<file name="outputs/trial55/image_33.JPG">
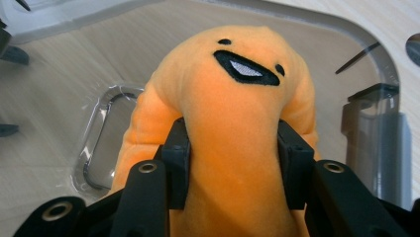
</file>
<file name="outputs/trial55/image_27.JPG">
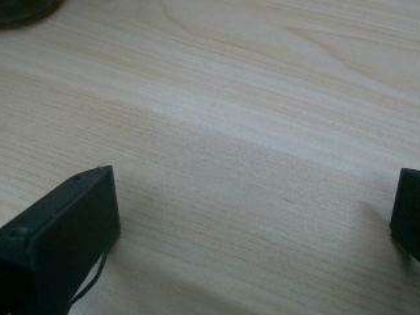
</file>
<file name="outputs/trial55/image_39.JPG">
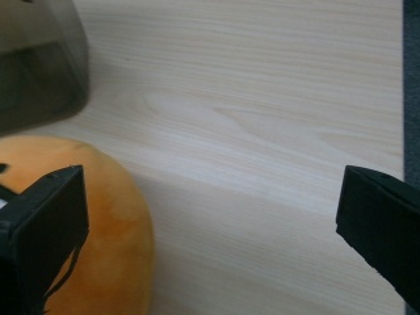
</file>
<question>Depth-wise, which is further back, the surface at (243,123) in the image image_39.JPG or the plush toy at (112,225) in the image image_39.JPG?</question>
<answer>surface at (243,123) in the image image_39.JPG</answer>
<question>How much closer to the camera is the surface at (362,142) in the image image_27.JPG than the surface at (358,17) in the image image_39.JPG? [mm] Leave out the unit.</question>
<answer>191</answer>
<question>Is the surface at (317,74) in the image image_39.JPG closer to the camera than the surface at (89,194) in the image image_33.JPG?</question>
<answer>no</answer>
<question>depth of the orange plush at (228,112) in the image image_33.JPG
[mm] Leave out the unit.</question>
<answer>76</answer>
